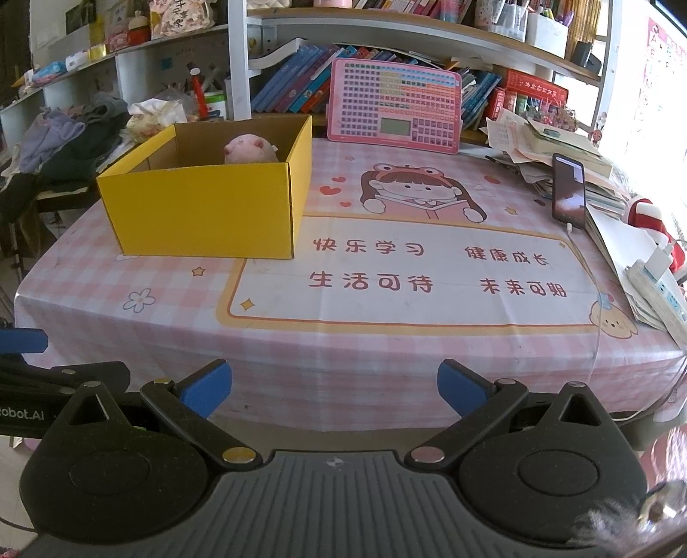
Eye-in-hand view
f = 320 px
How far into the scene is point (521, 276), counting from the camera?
Maybe 361 millimetres.
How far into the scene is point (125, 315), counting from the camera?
Maybe 292 millimetres.
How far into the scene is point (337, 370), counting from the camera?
Maybe 291 millimetres.
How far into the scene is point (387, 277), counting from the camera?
Maybe 349 millimetres.
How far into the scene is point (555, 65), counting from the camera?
Maybe 563 millimetres.
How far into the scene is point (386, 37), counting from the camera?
Maybe 706 millimetres.
